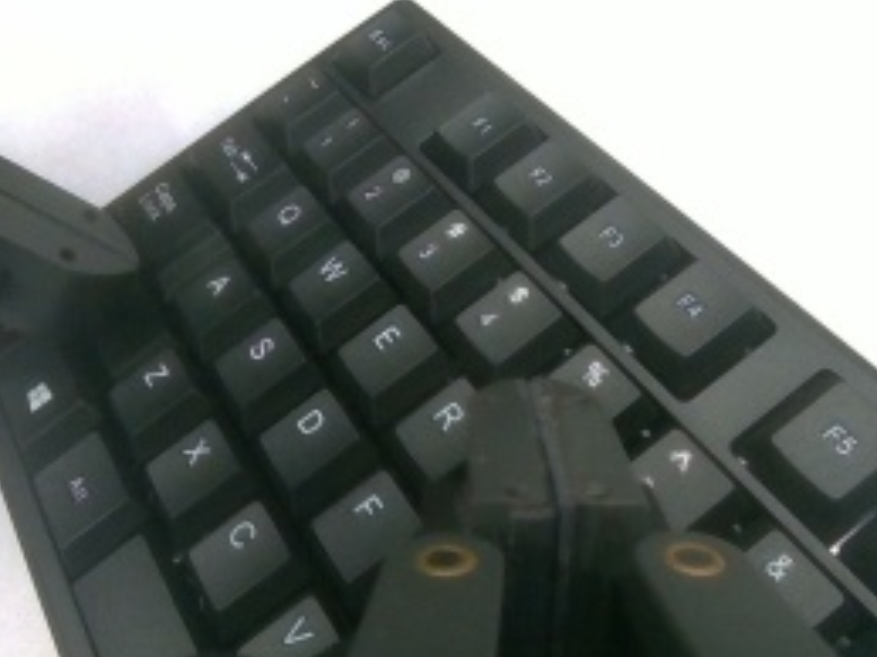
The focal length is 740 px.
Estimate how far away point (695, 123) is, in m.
0.160
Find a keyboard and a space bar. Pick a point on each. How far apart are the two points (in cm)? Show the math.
Keyboard: pixel (408, 248), depth ~ 13.2 cm
Space bar: pixel (143, 641), depth ~ 11.4 cm
Offset across the image ~ 7.6 cm
Depth offset = 13.2 - 11.4 = 1.8 cm
Straight-line distance = sqrt(offset across the image**2 + depth offset**2) = sqrt(7.6**2 + 1.8**2) = 7.8 cm
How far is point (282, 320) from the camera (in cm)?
13.7
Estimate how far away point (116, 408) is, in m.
0.134
